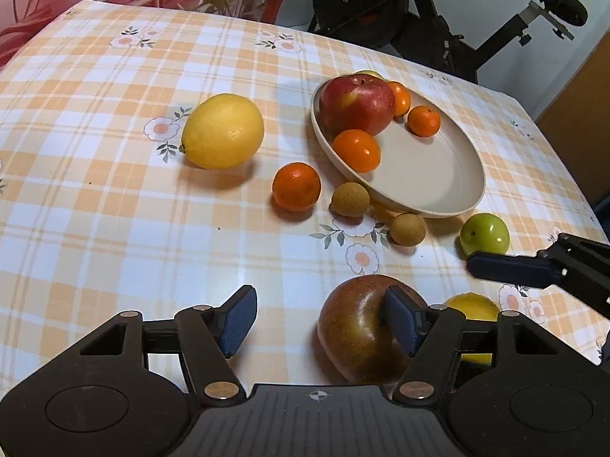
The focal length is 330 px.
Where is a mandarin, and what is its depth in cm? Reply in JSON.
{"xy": [296, 186], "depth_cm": 22.8}
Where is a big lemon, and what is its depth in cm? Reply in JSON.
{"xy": [223, 132], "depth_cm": 21.2}
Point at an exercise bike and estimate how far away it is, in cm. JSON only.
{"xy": [415, 3], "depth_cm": 108.9}
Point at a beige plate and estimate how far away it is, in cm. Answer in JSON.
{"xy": [437, 180], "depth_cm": 32.4}
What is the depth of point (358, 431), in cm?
5.0
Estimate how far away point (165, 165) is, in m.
0.235
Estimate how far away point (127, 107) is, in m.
0.255
